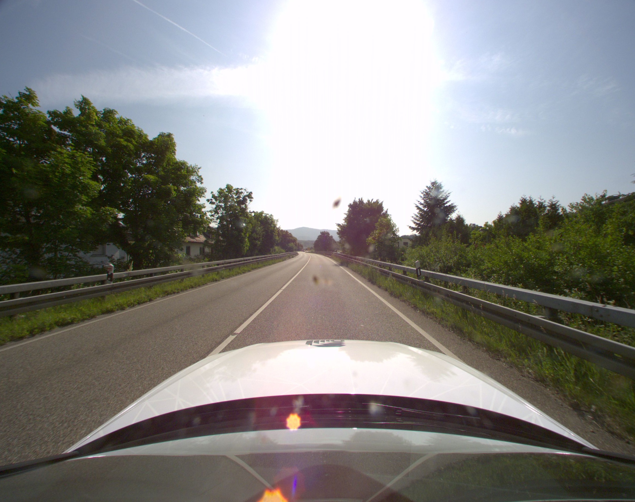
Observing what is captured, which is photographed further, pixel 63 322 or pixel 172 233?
pixel 172 233

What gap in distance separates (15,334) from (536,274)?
10.8m

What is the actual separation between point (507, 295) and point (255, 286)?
8.98 m

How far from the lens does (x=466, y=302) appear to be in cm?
472

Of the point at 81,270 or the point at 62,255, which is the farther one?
the point at 81,270

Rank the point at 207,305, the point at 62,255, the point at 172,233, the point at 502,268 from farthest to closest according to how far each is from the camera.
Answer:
the point at 172,233, the point at 62,255, the point at 207,305, the point at 502,268

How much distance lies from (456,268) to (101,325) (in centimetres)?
1031

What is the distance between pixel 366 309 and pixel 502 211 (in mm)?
23395

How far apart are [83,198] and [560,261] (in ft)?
45.3

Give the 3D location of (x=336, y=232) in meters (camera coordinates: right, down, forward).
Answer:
(2.00, -2.33, 31.75)

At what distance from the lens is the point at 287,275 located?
49.2ft

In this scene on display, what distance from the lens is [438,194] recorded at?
41241mm

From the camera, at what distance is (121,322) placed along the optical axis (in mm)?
5387

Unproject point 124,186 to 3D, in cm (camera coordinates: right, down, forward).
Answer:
(-852, -267, 1024)

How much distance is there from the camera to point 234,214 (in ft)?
73.2

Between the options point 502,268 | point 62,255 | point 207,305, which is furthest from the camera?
point 62,255

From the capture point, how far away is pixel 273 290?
30.3 ft

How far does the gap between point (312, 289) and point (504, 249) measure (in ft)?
20.3

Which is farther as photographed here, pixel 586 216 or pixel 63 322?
pixel 586 216

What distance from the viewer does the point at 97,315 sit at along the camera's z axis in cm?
595

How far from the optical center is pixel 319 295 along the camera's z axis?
8036 millimetres

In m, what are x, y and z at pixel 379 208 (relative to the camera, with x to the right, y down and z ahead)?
(6.78, -4.74, 28.00)

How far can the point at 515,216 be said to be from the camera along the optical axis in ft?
64.1
